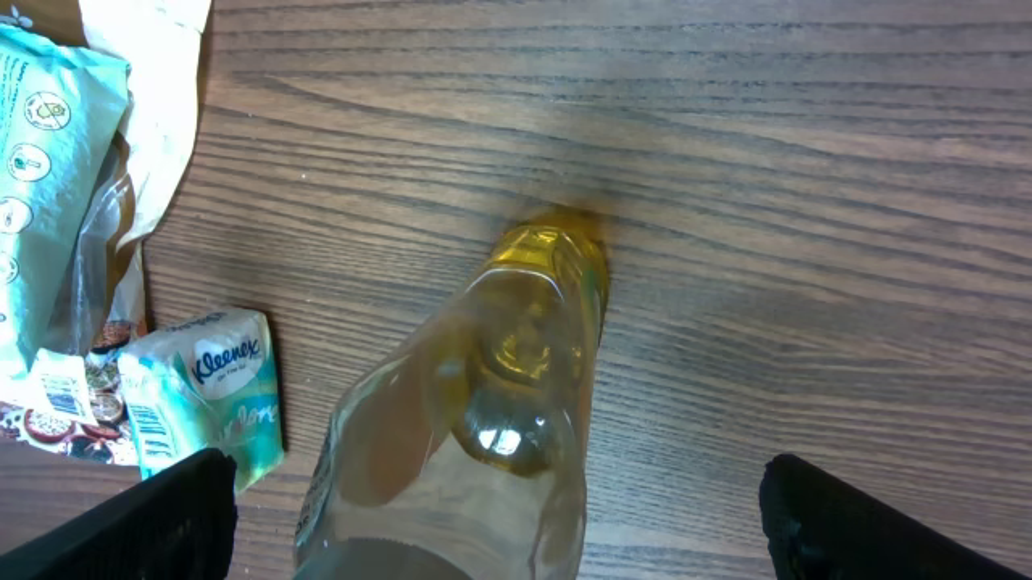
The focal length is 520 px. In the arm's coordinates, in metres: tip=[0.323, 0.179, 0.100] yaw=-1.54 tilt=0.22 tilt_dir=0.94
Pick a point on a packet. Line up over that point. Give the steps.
Packet: pixel (199, 368)
Spot straight below the gripper: (562, 300)
Error right in the image ≈ -0.127 m
Error up in the image ≈ -0.021 m
Image right, in the arm's axes = (cos(yaw), sin(yaw)) = (cos(-1.54), sin(-1.54)) = (0.031, -1.000)
Image up, in the arm's axes = (-sin(yaw), cos(yaw)) = (1.000, 0.031)
Move = error right × image right + error up × image up = -0.127 × (0.031, -1.000) + (-0.021) × (1.000, 0.031) = (-0.025, 0.126) m
Target = tip + move = (0.323, 0.179) + (-0.025, 0.126) = (0.298, 0.305) m
Distance to move = √((-0.025)² + 0.126²) = 0.128 m
Lined up to begin with (within 0.02 m)? 0.128 ≥ 0.02, so no
